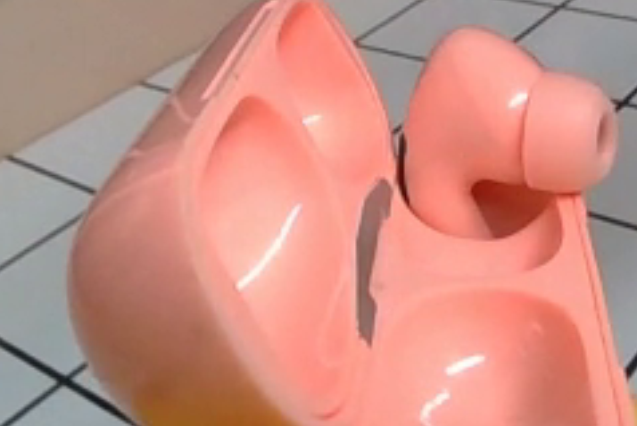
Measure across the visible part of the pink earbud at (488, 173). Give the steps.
True size ≈ 1.7 cm
Edge pixels: (459, 233), (541, 68)
Size in the image = √((541 − 459)² + (233 − 68)²) = 184 px
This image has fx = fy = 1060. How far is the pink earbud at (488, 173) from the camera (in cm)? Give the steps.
Depth = focal length × true size / size in the image = 1060 × 1.7 / 184 = 9.8 cm
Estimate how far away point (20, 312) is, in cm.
48.4
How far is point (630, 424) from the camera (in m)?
0.073
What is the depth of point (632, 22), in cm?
67.9
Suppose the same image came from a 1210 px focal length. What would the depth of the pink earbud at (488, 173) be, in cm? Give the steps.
Depth = focal length × true size / size in the image = 1210 × 1.7 / 184 = 11.2 cm
